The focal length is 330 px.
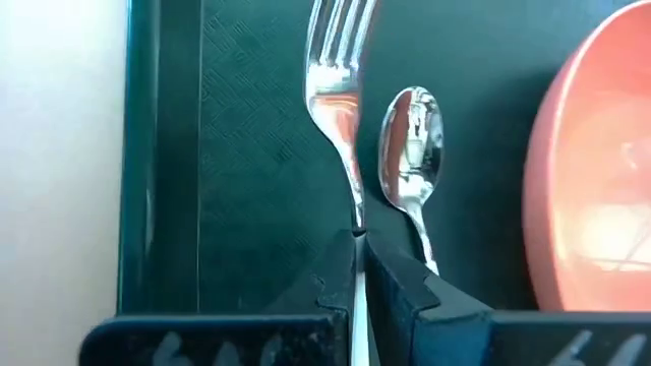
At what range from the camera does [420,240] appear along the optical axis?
0.158m

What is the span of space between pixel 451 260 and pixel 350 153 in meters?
0.095

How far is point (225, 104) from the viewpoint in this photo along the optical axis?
0.142m

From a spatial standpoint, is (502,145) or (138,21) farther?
(502,145)

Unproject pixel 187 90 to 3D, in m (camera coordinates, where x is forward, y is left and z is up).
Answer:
(0.136, 0.058, 0.040)

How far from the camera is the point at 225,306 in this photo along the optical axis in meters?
0.130

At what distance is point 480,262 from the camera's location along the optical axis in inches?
6.77

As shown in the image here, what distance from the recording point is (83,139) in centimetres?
12.5

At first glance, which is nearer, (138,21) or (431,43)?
(138,21)

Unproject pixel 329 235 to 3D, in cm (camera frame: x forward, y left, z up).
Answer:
(14.6, 0.0, -2.2)

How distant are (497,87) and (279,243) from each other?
0.154m

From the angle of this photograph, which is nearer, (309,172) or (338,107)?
(338,107)

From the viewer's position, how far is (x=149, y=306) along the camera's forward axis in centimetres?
11.9

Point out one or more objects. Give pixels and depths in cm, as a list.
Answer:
- fork (336,92): 10.7 cm
- spoon (413,132): 14.7 cm

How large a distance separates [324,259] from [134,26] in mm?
115

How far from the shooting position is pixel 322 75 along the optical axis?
106 millimetres

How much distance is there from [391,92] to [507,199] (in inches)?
3.48

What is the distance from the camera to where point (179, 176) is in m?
0.130
